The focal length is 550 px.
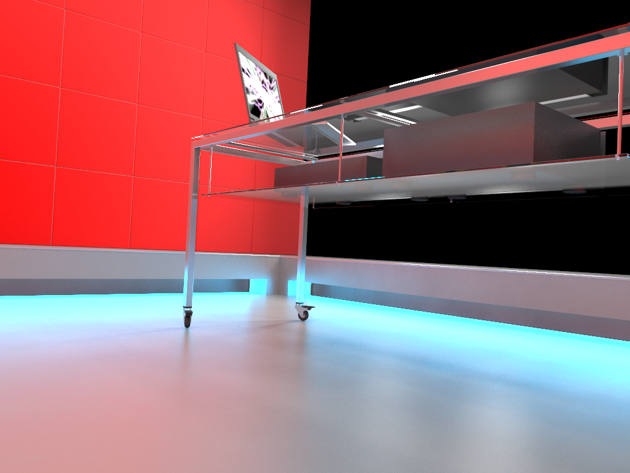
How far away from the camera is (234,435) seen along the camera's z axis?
2.86 feet

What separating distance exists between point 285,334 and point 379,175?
2.28 ft

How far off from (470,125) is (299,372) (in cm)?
72

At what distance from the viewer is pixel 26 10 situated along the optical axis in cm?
331

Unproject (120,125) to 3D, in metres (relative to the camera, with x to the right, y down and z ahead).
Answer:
(-1.31, -0.75, 3.70)

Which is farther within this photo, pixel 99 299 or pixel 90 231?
pixel 90 231

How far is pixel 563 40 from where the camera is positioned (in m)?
0.96

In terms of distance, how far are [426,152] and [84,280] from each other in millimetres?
2265

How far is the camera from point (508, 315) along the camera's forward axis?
2.55 metres

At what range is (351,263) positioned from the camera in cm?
308

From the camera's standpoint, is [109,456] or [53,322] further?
[53,322]

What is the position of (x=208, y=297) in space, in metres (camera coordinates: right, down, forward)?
(-0.61, 0.35, 3.16)

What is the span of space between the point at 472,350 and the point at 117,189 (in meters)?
2.75

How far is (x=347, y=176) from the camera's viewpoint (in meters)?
1.58

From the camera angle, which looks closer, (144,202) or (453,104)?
(453,104)

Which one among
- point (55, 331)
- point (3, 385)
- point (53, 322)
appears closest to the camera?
point (3, 385)

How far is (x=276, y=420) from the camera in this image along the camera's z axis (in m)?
0.96

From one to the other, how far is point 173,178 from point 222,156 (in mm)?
455

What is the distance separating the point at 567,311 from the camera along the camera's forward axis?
7.04 ft

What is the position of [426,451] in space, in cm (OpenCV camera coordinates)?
(17, 33, 84)

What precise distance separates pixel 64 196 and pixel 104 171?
0.99 ft

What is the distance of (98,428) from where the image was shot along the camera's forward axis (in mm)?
872

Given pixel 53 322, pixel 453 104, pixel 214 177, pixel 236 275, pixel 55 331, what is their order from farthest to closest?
1. pixel 214 177
2. pixel 236 275
3. pixel 53 322
4. pixel 55 331
5. pixel 453 104
